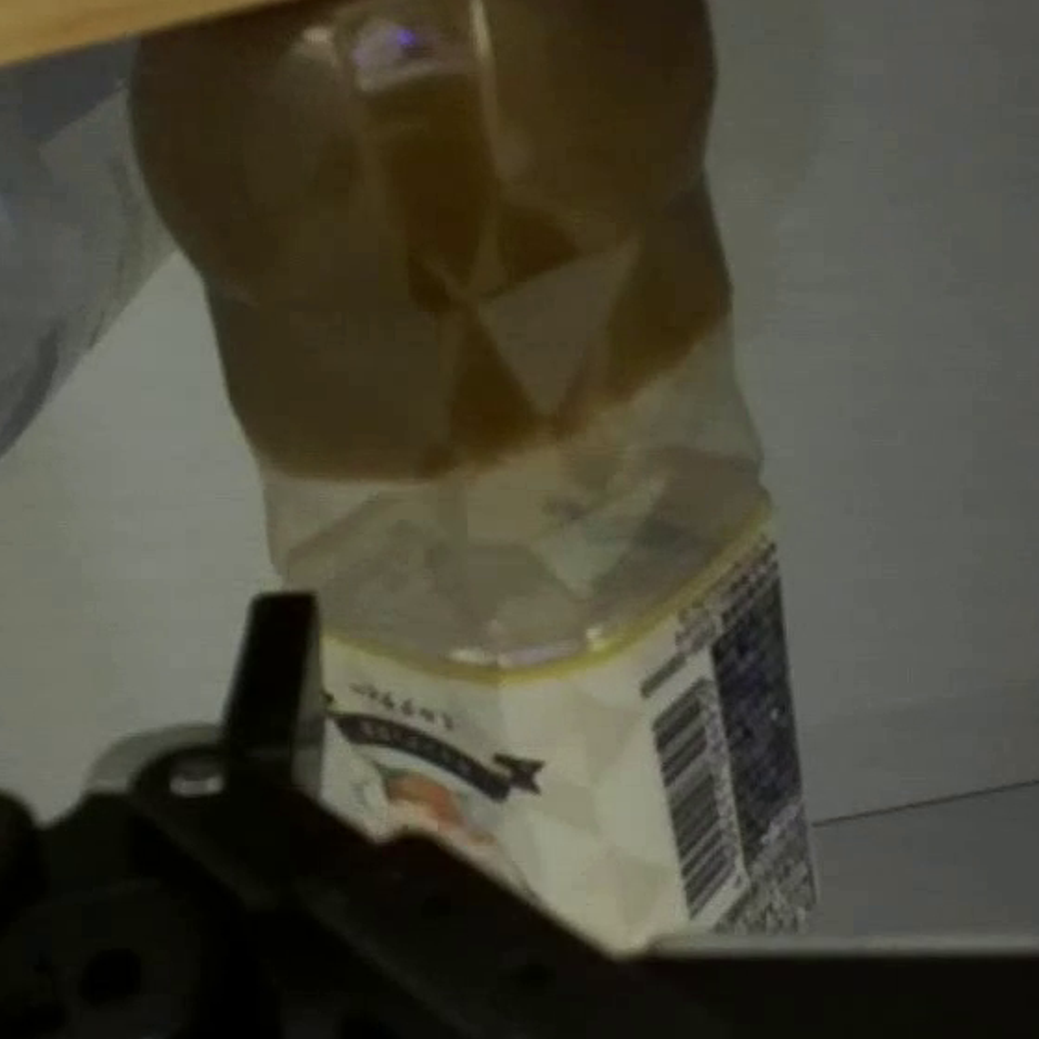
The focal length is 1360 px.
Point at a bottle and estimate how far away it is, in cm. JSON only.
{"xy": [416, 136], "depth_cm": 14.3}
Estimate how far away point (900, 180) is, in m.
0.42
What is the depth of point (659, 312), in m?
0.17
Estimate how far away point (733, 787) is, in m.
0.20
